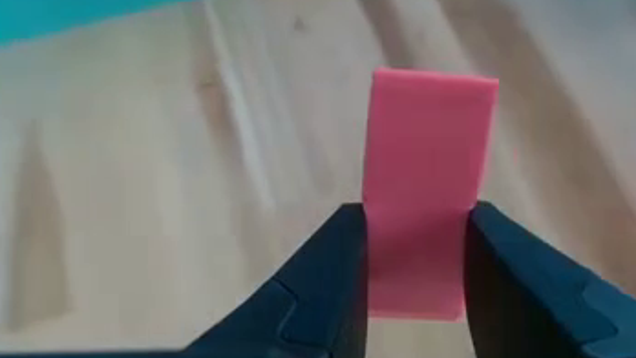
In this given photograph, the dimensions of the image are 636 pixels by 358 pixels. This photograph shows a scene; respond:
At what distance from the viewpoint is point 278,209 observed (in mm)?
300

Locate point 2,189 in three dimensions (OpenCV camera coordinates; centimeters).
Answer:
(-16.1, 0.4, 31.9)

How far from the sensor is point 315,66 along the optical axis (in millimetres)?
332

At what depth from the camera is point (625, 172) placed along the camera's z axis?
0.952 ft

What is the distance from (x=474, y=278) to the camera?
93 mm

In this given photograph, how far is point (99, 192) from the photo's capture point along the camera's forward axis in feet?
1.028

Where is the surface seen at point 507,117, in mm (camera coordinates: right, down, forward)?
(101, -33, 309)

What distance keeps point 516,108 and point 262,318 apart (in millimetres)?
273

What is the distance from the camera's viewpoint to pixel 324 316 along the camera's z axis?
0.067 metres

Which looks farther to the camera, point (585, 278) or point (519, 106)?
point (519, 106)

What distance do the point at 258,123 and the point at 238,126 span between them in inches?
0.43

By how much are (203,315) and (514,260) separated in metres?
0.222

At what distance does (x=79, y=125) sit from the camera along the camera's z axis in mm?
331

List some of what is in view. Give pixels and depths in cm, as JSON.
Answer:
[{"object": "small pink rectangular eraser", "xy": [428, 192], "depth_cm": 9.8}]

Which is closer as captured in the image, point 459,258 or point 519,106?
point 459,258

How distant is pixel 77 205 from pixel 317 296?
0.268 m

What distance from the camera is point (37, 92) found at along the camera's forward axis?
0.342 metres

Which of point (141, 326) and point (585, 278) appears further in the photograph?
point (141, 326)
